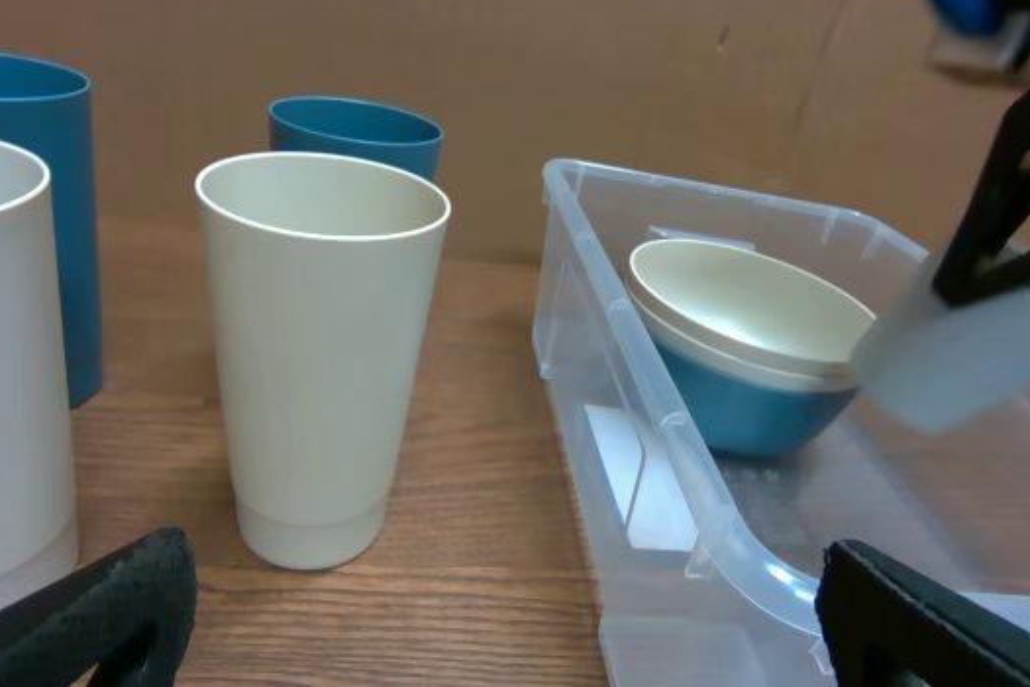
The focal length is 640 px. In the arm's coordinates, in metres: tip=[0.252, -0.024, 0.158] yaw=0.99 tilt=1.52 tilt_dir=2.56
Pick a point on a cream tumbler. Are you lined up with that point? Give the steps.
Cream tumbler: at (342, 244)
Where the gripper would land if lowered straight down: below the image
Offset right in the image ≈ -0.052 m
Offset up in the image ≈ 0.120 m
Image right, in the arm's axes = (cos(yaw), sin(yaw)) = (cos(0.99), sin(0.99)) = (0.549, 0.836)
Image up, in the arm's axes = (-sin(yaw), cos(yaw)) = (-0.836, 0.549)
Move = offset right × image right + offset up × image up = -0.052 × (0.549, 0.836) + 0.120 × (-0.836, 0.549) = (-0.129, 0.022) m
Goal = tip + move = (0.252, -0.024) + (-0.129, 0.022) = (0.123, -0.002) m
Length of the move = √((-0.129)² + 0.022²) = 0.131 m
Lined up (within 0.02 m)? 0.131 ≥ 0.02, so no
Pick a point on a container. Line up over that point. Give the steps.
Container: at (995, 503)
Where the gripper would land if lowered straight down: below the image
Offset right in the image ≈ 0.310 m
Offset up in the image ≈ 0.206 m
Image right, in the arm's axes = (cos(yaw), sin(yaw)) = (cos(0.99), sin(0.99)) = (0.549, 0.836)
Image up, in the arm's axes = (-sin(yaw), cos(yaw)) = (-0.836, 0.549)
Move = offset right × image right + offset up × image up = 0.310 × (0.549, 0.836) + 0.206 × (-0.836, 0.549) = (-0.002, 0.372) m
Goal = tip + move = (0.252, -0.024) + (-0.002, 0.372) = (0.250, 0.348) m
Length of the move = √((-0.002)² + 0.372²) = 0.372 m
Lined up already (within 0.02 m)? 0.372 ≥ 0.02, so no
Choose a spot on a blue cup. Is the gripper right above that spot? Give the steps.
Blue cup: at (2, 110)
Where the gripper would land if lowered straight down: below the image
Offset right in the image ≈ -0.209 m
Offset up in the image ≈ 0.199 m
Image right, in the arm's axes = (cos(yaw), sin(yaw)) = (cos(0.99), sin(0.99)) = (0.549, 0.836)
Image up, in the arm's axes = (-sin(yaw), cos(yaw)) = (-0.836, 0.549)
Move = offset right × image right + offset up × image up = -0.209 × (0.549, 0.836) + 0.199 × (-0.836, 0.549) = (-0.281, -0.065) m
Goal = tip + move = (0.252, -0.024) + (-0.281, -0.065) = (-0.029, -0.089) m
Length of the move = √((-0.281)² + (-0.065)²) = 0.288 m
Lined up (within 0.02 m)? 0.288 ≥ 0.02, so no
